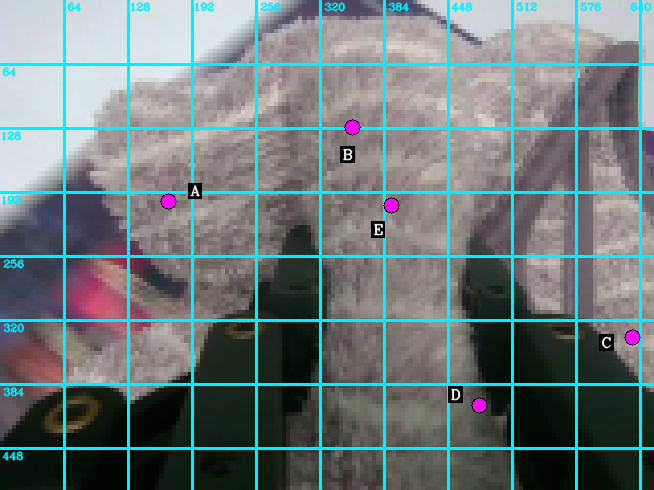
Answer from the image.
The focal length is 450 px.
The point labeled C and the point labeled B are 8.2 centimeters apart.
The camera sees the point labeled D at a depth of 6.6 centimeters.
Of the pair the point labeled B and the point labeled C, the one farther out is the point labeled C.
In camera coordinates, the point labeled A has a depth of 8.3 centimeters.
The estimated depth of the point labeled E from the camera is 6.9 centimeters.
